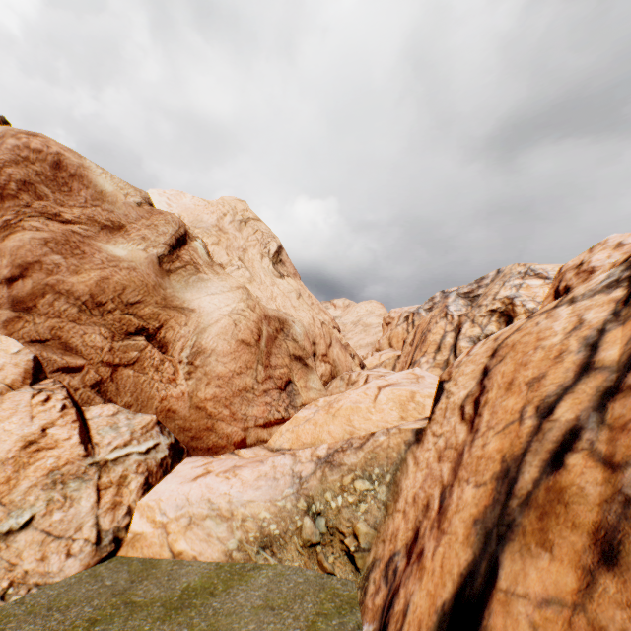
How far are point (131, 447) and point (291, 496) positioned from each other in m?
5.37

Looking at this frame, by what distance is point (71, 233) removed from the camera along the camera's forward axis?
1170 centimetres

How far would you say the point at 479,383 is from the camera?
658 cm

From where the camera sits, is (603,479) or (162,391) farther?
(162,391)

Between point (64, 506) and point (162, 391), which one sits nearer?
point (64, 506)

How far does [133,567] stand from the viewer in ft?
25.4

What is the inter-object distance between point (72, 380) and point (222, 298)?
19.4 ft

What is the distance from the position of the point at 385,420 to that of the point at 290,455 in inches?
152

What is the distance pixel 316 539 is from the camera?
25.9 feet

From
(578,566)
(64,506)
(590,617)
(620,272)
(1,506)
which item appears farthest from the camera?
(64,506)

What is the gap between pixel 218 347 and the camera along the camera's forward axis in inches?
496

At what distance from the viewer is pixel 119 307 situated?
1143 cm

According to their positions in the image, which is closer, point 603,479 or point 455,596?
point 603,479

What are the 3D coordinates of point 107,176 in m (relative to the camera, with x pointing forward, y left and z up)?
(13.53, 8.90, 5.94)

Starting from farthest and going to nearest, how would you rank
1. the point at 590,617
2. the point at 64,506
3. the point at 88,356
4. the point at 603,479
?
the point at 88,356
the point at 64,506
the point at 603,479
the point at 590,617

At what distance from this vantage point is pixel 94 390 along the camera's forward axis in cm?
1086

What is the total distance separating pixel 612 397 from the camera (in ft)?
10.8

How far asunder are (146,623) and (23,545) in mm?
3654

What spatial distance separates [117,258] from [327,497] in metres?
11.3

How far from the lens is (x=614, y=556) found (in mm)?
2270

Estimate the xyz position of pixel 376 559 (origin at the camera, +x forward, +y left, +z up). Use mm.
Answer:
(6672, -1282, -5160)

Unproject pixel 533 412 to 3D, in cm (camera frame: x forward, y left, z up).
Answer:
(420, -290, -129)

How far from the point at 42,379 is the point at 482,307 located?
2551 cm
